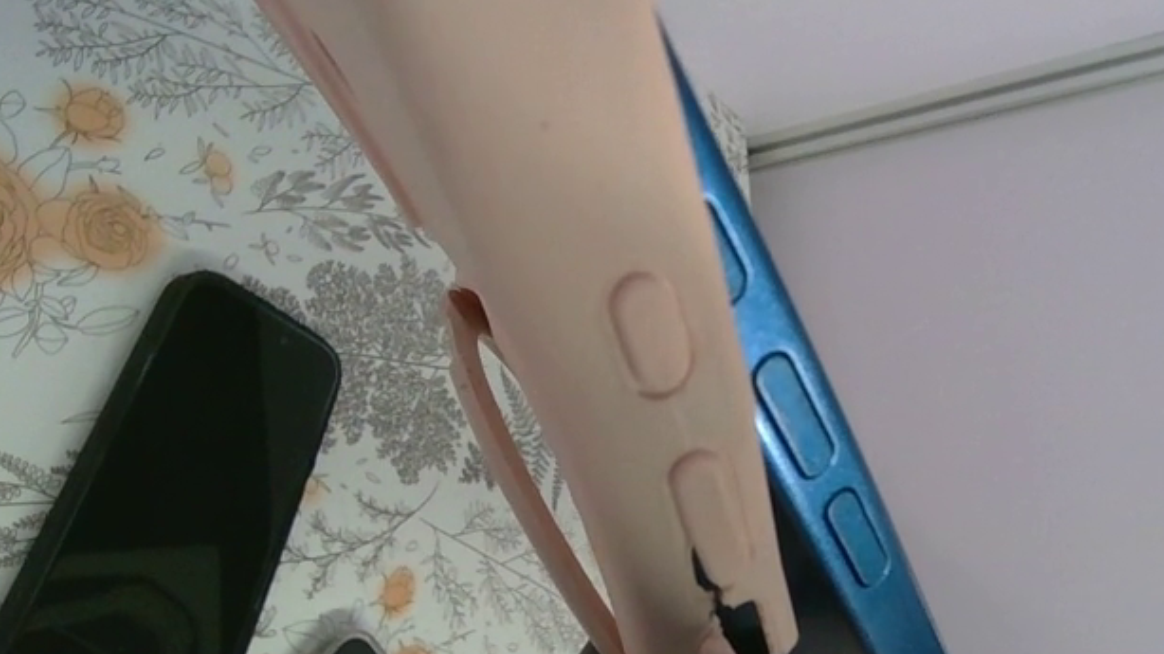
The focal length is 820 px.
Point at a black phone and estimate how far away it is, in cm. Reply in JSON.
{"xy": [120, 632], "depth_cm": 25.7}
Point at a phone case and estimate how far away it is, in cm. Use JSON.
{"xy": [42, 554], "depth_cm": 24.2}
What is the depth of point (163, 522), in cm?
27.2
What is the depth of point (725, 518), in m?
0.06
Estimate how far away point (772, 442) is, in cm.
6.2
